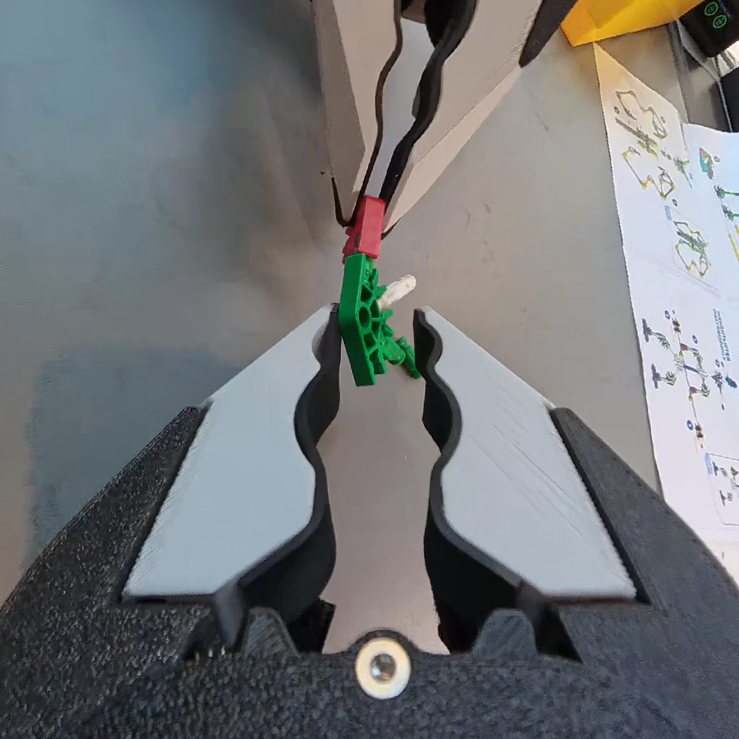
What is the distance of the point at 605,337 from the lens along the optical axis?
279mm

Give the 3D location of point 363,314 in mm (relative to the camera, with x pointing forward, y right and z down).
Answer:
(136, -1, -16)

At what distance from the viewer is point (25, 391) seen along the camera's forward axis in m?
0.12

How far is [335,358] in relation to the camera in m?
0.12

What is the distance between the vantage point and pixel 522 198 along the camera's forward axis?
266mm

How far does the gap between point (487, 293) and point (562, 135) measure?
0.519ft

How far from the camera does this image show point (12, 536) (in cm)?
11.5

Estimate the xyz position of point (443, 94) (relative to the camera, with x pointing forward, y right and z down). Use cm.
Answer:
(13.8, 2.2, -8.1)

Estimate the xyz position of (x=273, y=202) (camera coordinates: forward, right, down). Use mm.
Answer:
(176, -35, -62)

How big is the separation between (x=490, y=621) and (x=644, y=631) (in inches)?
0.76

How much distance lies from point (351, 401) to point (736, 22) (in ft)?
2.16

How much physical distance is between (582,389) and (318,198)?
0.17 metres

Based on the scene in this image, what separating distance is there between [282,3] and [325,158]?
0.07 metres

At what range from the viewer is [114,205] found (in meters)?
0.15

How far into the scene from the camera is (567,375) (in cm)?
25.0

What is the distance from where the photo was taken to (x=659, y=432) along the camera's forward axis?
0.940 feet

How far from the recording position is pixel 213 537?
0.234ft
